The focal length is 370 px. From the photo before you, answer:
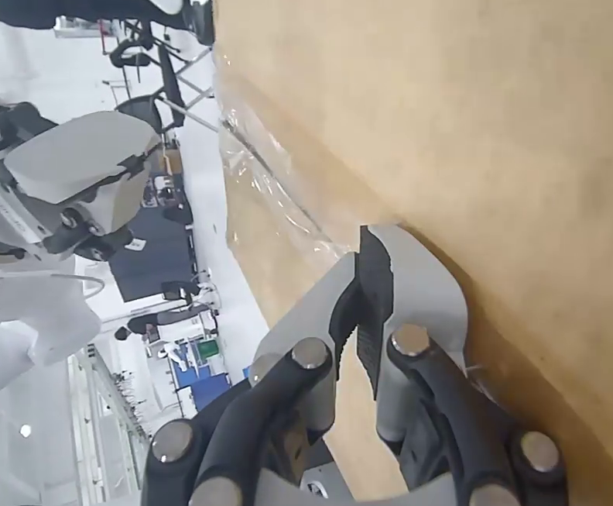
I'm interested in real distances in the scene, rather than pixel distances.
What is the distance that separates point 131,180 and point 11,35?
647.1 cm

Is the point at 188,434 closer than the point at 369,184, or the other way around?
the point at 188,434

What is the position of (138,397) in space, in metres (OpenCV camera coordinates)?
(-2.575, 2.218, 5.994)

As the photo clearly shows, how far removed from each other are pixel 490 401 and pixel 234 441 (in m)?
0.05

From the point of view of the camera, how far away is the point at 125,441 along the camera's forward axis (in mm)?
5845

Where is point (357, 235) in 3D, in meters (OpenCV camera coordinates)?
(0.017, -0.006, 0.129)

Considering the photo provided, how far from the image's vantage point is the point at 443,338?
0.09 metres

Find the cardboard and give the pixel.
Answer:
[580,91]

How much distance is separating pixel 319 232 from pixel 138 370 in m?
6.52

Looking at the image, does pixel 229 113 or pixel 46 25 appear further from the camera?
pixel 46 25

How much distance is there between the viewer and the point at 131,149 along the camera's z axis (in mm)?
177

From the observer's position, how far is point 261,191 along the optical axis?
20.9 centimetres

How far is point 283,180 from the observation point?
17.7 cm

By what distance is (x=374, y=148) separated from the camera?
0.352ft

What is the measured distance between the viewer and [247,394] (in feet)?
0.25

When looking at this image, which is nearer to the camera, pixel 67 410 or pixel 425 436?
pixel 425 436

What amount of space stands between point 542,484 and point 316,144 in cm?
12.1

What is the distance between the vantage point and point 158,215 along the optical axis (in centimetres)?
485.4
